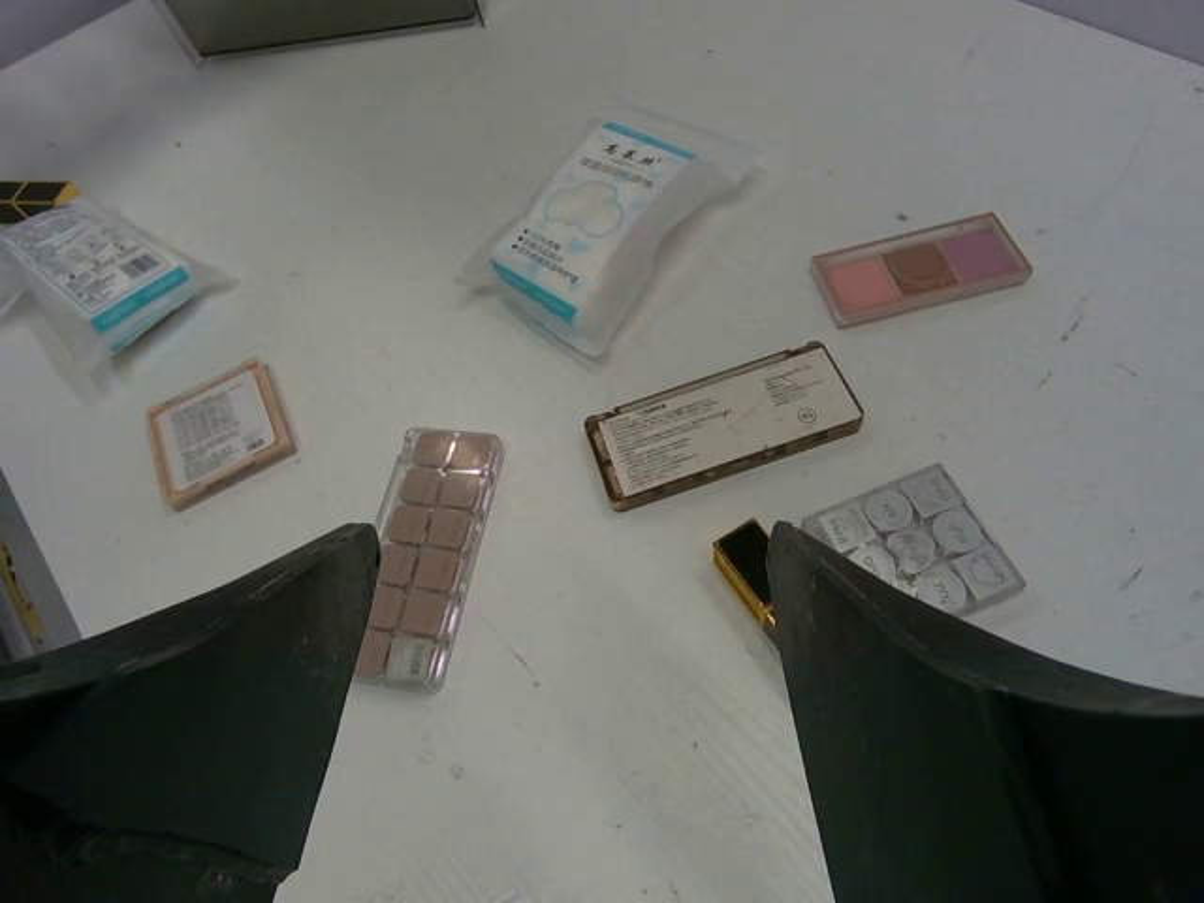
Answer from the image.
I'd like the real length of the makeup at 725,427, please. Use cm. around 13.0 cm
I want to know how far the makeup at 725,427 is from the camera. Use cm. Its depth is about 36.0 cm.
